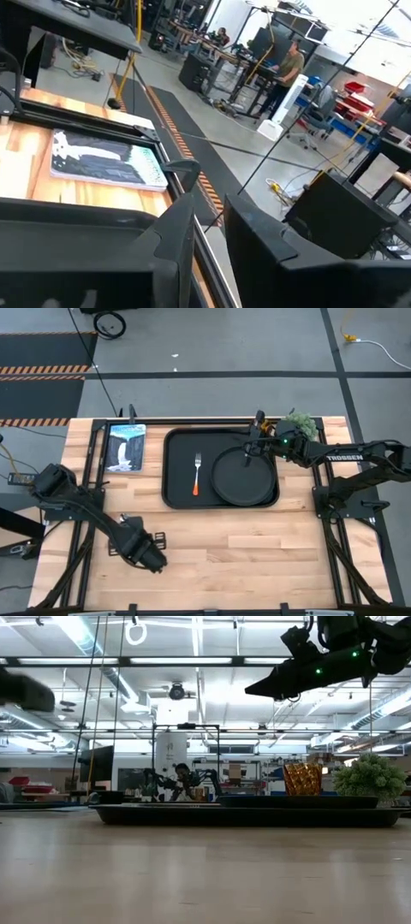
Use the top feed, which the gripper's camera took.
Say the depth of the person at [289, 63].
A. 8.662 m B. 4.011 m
B. 4.011 m
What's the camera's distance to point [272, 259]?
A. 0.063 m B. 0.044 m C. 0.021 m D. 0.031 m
A. 0.063 m
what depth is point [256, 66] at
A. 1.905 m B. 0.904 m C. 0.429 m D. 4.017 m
D. 4.017 m
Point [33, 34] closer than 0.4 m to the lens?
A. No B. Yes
A. No
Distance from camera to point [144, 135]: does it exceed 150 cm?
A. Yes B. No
B. No
